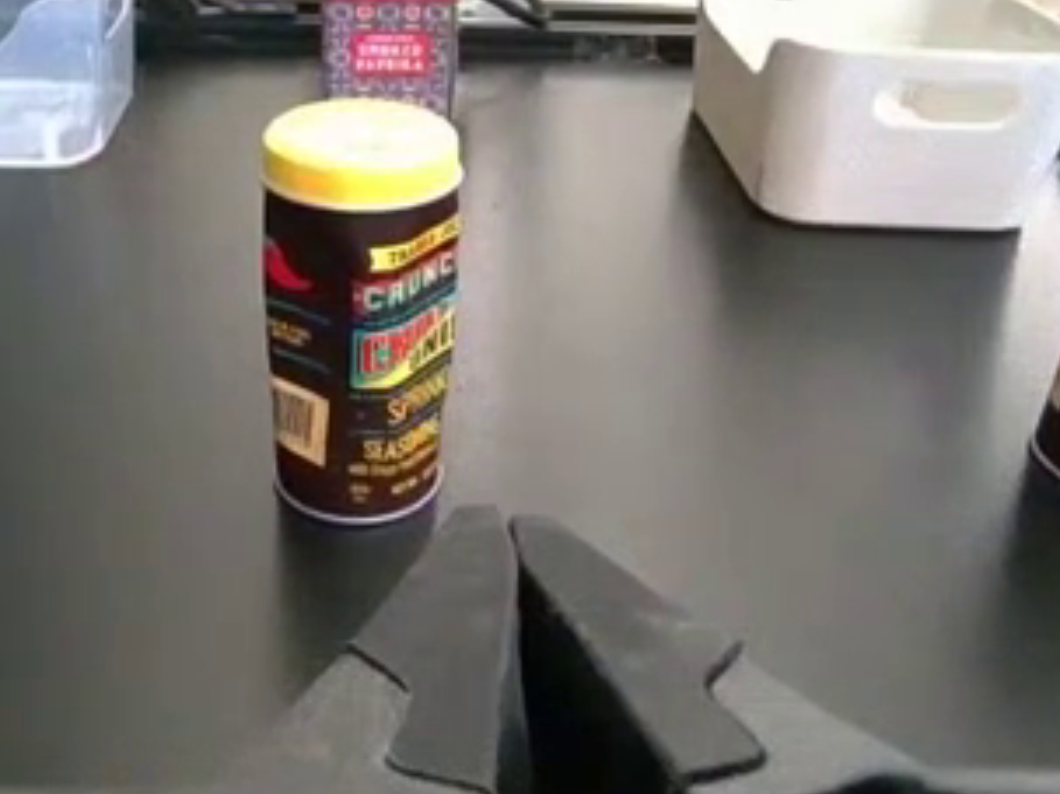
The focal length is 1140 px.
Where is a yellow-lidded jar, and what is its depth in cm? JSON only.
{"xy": [358, 152], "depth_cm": 27.5}
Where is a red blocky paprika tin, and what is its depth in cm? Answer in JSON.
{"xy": [390, 1], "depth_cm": 54.7}
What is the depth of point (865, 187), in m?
0.51
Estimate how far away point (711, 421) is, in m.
0.39
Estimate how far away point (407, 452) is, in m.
0.32
